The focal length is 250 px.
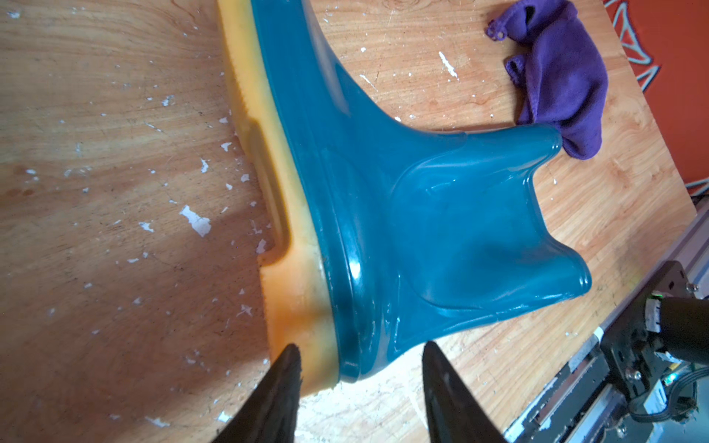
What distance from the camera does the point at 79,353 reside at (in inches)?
4.86

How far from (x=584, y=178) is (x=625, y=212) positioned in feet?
0.259

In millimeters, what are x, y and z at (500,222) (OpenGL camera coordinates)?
(128, -7, -224)

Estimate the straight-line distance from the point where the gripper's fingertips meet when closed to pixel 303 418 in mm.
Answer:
93

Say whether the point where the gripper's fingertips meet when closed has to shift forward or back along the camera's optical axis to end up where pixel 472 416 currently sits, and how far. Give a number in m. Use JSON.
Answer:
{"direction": "back", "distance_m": 0.033}

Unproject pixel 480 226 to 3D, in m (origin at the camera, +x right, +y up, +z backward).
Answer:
(0.106, -0.010, -0.215)

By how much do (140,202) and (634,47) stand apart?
0.725 meters

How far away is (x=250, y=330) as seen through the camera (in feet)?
0.493

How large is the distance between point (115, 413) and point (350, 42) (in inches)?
10.68

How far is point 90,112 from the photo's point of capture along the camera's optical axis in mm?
141

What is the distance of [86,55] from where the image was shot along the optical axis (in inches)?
5.70

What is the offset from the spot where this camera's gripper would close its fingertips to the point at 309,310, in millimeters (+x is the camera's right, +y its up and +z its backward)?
(-20, 14, -6)

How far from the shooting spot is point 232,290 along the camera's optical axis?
0.493 ft

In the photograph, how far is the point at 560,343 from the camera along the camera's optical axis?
0.234 m

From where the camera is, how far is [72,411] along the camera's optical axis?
119mm

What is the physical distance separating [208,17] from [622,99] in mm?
522

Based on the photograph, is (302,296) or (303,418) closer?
(302,296)

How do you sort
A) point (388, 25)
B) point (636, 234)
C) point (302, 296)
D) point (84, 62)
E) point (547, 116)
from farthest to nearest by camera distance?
point (636, 234) > point (547, 116) > point (388, 25) > point (84, 62) > point (302, 296)

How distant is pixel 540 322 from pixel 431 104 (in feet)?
0.704

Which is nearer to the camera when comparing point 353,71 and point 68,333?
point 68,333

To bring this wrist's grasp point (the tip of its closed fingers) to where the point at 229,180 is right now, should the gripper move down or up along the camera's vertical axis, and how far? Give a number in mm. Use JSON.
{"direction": "up", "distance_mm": 71}

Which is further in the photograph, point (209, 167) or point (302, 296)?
point (209, 167)

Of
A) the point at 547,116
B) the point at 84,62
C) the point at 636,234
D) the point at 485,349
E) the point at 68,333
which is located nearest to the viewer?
the point at 68,333

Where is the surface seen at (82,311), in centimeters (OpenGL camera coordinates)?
(-14.1, -4.6, -12.6)

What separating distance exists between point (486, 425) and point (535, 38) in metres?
0.367

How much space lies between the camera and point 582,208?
281 millimetres

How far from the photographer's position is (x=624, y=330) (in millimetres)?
262
